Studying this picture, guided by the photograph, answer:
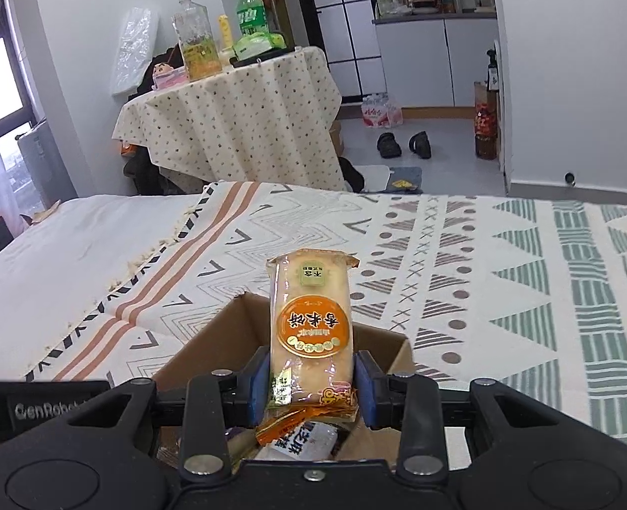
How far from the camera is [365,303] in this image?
1.390 ft

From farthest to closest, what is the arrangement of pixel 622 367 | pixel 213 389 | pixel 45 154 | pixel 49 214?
pixel 45 154 > pixel 49 214 > pixel 622 367 > pixel 213 389

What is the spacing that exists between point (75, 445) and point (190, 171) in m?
0.90

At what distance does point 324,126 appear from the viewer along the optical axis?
2.936ft

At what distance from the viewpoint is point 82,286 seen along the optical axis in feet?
1.93

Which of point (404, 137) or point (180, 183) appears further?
point (404, 137)

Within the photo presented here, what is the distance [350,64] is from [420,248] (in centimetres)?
295.6

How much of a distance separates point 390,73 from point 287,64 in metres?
1.95

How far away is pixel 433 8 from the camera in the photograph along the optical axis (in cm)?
215.6

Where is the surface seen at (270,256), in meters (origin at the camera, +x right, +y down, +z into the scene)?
(-0.063, 0.001, 0.556)

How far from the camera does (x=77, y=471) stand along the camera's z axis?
4.5 centimetres

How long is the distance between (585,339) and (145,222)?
80.0 centimetres

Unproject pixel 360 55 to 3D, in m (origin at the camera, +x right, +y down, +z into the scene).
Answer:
(0.394, -1.700, 2.849)

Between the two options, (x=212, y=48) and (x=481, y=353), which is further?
(x=212, y=48)

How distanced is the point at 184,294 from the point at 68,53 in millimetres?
1412

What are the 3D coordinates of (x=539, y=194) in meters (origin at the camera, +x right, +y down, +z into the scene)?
(0.935, -0.258, 1.339)

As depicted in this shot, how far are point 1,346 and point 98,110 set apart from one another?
1264 millimetres

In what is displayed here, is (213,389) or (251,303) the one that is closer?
(213,389)

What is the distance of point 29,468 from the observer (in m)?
0.04

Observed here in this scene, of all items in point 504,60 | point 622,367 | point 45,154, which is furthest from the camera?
point 45,154

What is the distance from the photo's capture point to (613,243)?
38.8 cm

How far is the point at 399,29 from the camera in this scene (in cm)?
219.3

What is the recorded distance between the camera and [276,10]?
2.73 metres
